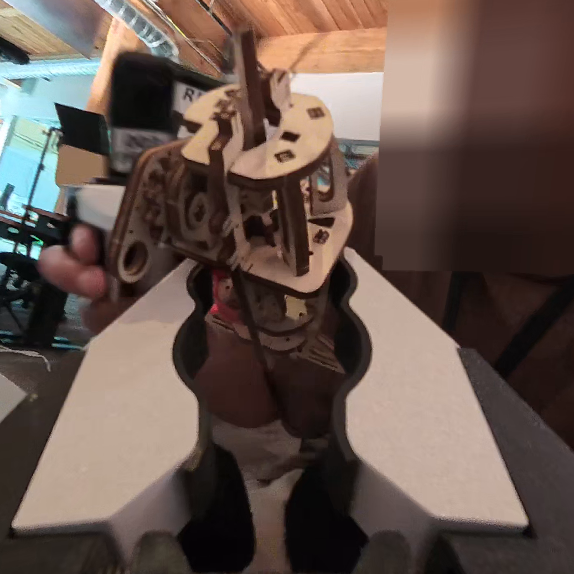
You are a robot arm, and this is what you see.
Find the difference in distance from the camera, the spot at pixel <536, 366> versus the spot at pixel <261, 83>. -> 25.9 centimeters.
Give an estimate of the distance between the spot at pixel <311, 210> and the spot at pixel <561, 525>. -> 8.5 centimeters.
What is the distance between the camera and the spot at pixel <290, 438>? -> 51.8 centimeters.
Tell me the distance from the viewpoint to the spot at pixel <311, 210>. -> 12.0 centimeters.
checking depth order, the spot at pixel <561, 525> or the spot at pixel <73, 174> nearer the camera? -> The spot at pixel <561, 525>.
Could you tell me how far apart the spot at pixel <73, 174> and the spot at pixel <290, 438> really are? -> 236.2 centimeters.
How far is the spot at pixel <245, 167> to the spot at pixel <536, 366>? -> 34.7 centimeters.
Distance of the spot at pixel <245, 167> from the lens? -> 9.7 centimeters.
